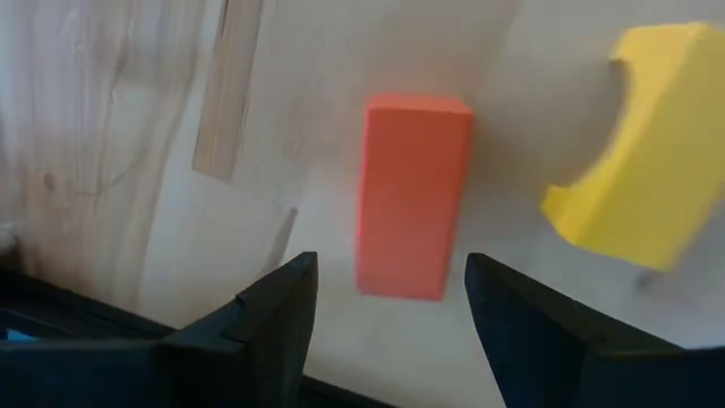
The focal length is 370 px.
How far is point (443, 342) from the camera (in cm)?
16.4
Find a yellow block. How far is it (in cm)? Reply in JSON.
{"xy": [645, 147], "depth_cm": 9.5}
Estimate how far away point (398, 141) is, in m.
0.098
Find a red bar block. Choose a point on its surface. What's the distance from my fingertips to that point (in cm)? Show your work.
Where the fingertips would meet: at (398, 271), depth ≈ 11.0 cm
Red bar block: at (412, 195), depth ≈ 10.4 cm
Forward = object depth − fingertip depth = 10.4 − 11.0 = -0.6 cm
Right of the fingertips ≈ 0.3 cm
Down from the fingertips ≈ -2.2 cm
Total distance = √(forward² + right² + down²) = √((-0.6)² + 0.3² + (-2.2)²) = 2.3 cm
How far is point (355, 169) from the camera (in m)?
0.136
